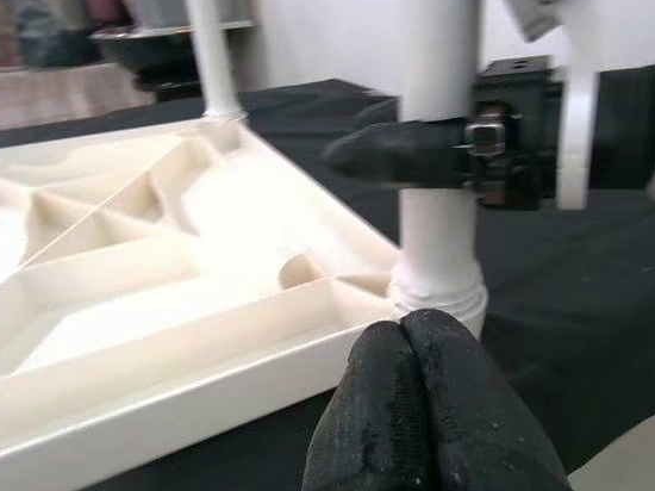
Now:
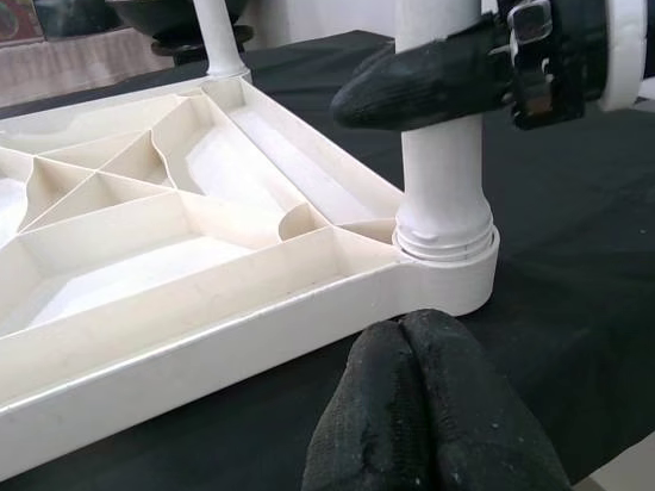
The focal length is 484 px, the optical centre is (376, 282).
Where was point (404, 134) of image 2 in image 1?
[401, 192]
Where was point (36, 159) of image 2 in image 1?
[34, 192]
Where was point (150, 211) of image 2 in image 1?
[149, 251]
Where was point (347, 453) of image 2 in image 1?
on the gripper
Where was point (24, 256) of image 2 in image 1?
[22, 292]
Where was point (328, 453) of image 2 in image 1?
on the gripper
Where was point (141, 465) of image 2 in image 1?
out of view
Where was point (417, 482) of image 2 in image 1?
on the gripper
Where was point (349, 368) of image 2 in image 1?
on the gripper
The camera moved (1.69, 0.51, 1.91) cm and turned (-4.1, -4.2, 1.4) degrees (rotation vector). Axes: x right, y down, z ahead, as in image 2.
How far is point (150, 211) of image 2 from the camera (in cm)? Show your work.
Same point in image 1: (149, 251)
Lens distortion: small
Without the rotation = (149, 251) rotated by (4.1, 4.2, -1.4) degrees = (189, 223)
Parallax in x = 189 - 150 = 39 px
Pixels from centre = 189 - 376 = -187 px
Depth = (focal length · move right - pixels from centre · move ahead) / parallax = (484 · 1.69 - (-187) · 1.91) / 39 = (817.96 - (-357.17)) / 39 = 1175.13 / 39 = 30.1 cm
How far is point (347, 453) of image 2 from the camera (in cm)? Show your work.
Same point in image 1: it moves with the camera, so can't triangulate
Estimated depth ≈ 6.2 cm
